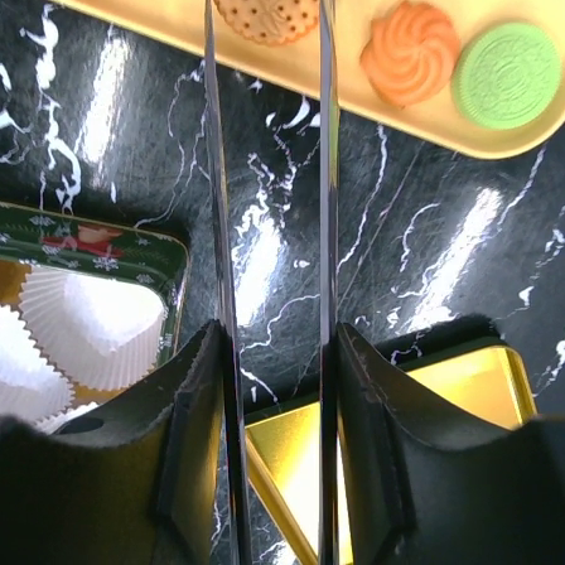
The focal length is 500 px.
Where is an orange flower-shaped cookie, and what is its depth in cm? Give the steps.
Location: (410, 54)
Edges: (370, 79), (451, 26)
Apparent size = √((451 - 370)² + (79 - 26)²) = 97 px
Actual size ≈ 3.8 cm
Depth = focal length · actual size / apparent size = 500 · 3.8 / 97 = 19.6 cm
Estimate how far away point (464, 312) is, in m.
0.27
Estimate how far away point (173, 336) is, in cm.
23.5
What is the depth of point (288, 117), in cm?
23.1
